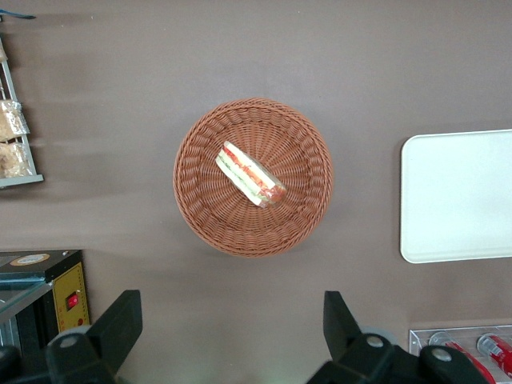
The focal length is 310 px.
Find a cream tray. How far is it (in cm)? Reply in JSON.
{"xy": [457, 197], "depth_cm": 63.2}
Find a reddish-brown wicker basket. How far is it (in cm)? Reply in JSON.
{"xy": [200, 211], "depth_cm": 60.7}
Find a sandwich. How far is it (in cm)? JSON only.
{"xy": [249, 175], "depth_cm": 52.0}
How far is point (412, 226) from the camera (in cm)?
64.0
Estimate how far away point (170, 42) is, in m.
0.582
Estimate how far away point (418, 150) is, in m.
0.615
